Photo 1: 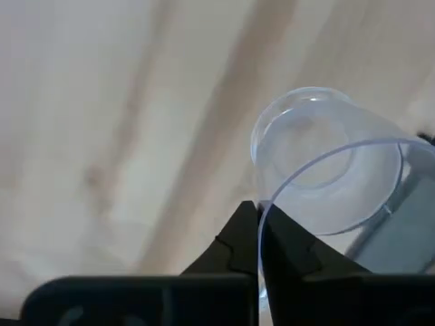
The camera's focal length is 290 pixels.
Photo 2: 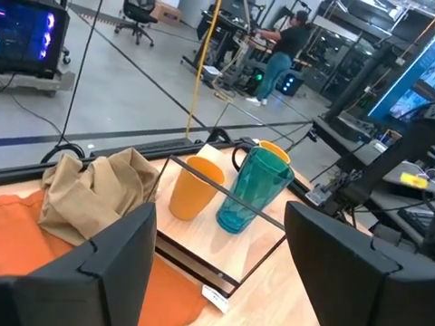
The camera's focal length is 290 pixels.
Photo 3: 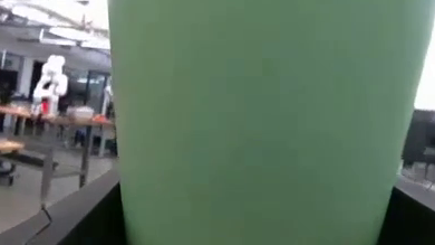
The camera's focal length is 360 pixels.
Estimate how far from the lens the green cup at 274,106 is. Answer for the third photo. 6.0 cm.
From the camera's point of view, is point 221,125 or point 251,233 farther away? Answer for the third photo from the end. Point 221,125.
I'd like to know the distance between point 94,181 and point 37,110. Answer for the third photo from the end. 5.6 cm.
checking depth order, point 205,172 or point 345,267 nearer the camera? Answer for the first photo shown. Point 345,267.
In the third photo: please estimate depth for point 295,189 6.6 cm.
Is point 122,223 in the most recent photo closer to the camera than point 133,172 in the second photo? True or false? True.
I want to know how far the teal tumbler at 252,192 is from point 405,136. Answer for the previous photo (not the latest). 46.3 cm.
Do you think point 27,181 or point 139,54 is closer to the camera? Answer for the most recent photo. Point 139,54.
